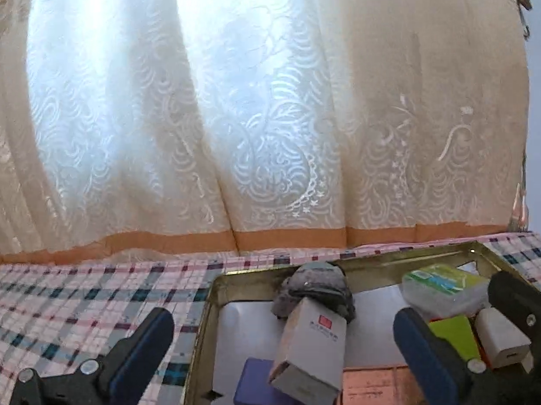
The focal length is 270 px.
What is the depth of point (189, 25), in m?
0.215
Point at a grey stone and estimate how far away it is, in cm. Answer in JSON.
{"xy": [316, 289], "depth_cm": 19.9}
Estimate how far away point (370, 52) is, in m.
0.235
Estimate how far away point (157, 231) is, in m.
0.345
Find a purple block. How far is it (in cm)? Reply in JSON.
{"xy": [259, 389], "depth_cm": 14.7}
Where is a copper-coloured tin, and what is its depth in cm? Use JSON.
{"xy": [377, 391], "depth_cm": 14.1}
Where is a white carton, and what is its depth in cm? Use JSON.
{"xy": [312, 354], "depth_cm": 14.4}
